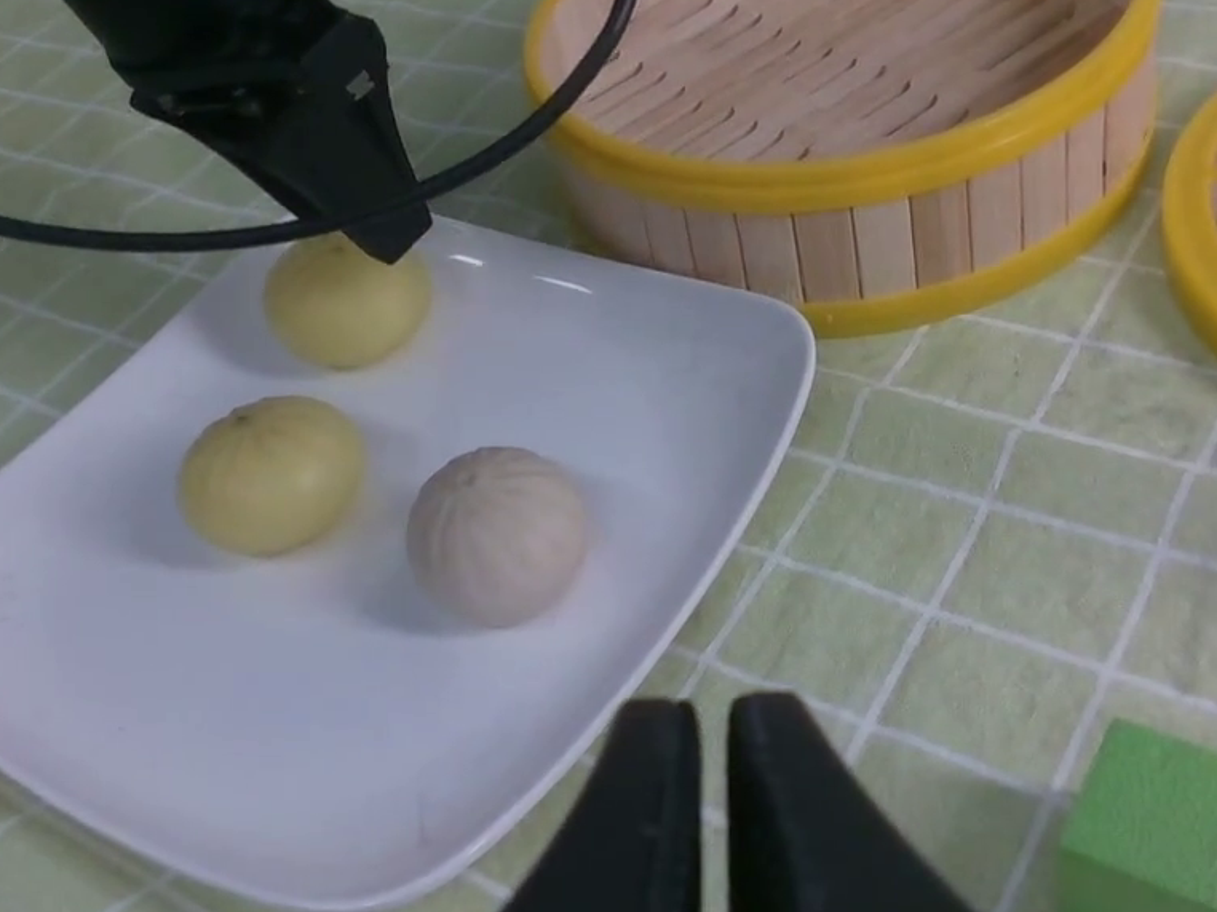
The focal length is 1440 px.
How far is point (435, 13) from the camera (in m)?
0.691
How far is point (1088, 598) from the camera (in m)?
0.385
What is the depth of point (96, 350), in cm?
54.9
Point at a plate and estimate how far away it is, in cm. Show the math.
Position in the image: (233, 724)
Edge pixels: (67, 814), (668, 276)
Size in the image = sqrt((668 - 67)^2 + (814 - 276)^2) = 807 px
Physical size ≈ 24.2 cm
Distance from the camera = focal length * physical size / size in the image = 1440 * 24.2 / 807 = 43.2 cm
